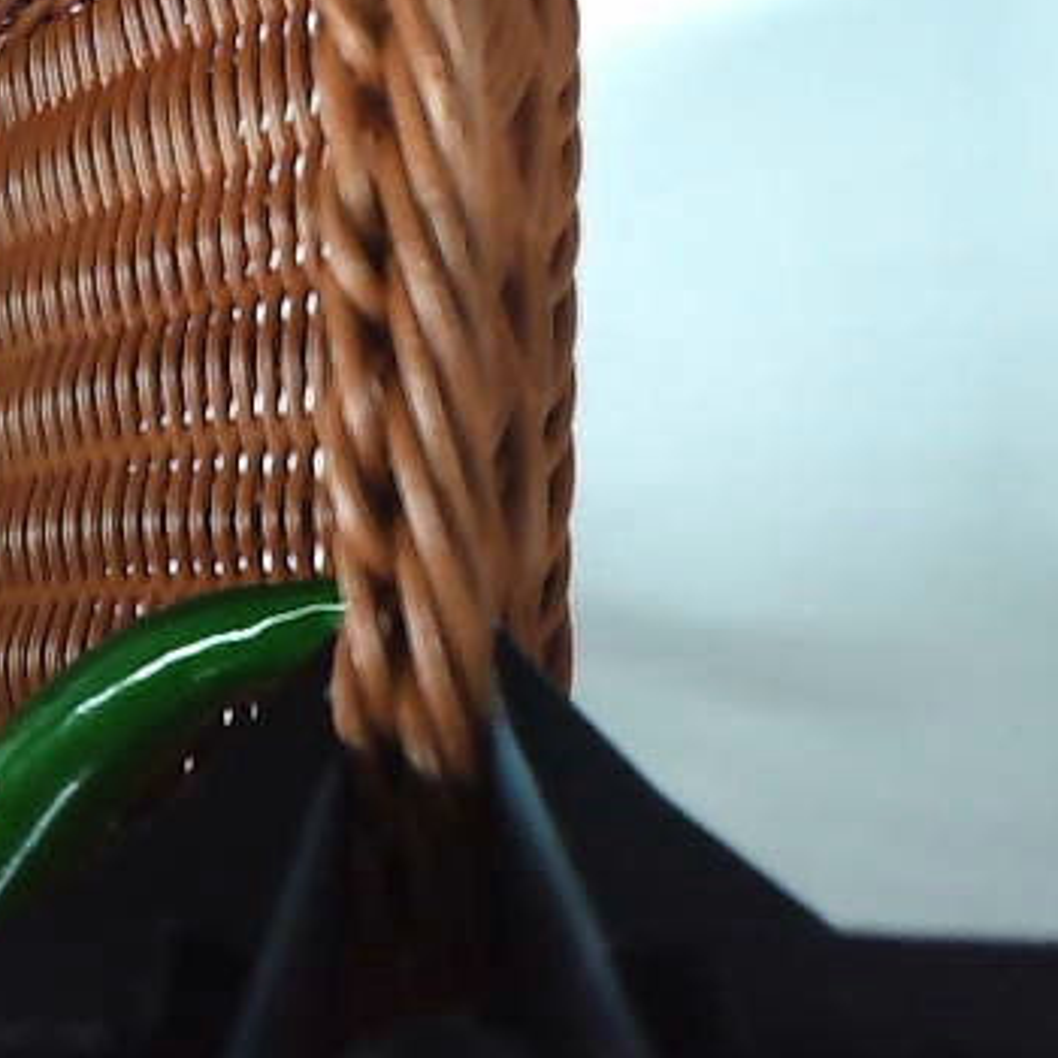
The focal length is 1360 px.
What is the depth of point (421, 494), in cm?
10.9
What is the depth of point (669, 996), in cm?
6.8
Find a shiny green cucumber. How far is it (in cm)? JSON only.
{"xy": [107, 745], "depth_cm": 16.8}
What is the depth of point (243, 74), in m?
0.227
